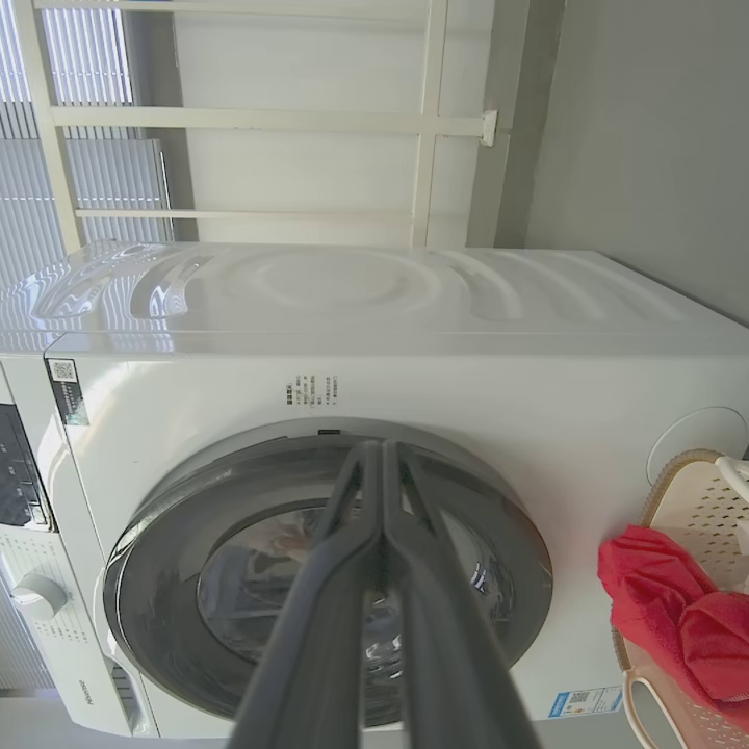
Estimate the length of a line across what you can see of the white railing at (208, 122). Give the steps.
Physical span ≈ 83.3 cm
Edge pixels: (38, 125), (495, 119)
Span in pixels = √((495 − 38)² + (125 − 119)²) = 457 px
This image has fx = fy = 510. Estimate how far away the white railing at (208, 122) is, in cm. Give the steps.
Depth = focal length × physical span / span in pixels = 510 × 83.3 / 457 = 93.0 cm
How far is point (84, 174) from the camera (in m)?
1.017
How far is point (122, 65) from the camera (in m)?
0.939
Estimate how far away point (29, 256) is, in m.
1.103
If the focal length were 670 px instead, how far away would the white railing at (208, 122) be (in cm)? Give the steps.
Depth = focal length × physical span / span in pixels = 670 × 83.3 / 457 = 122.1 cm
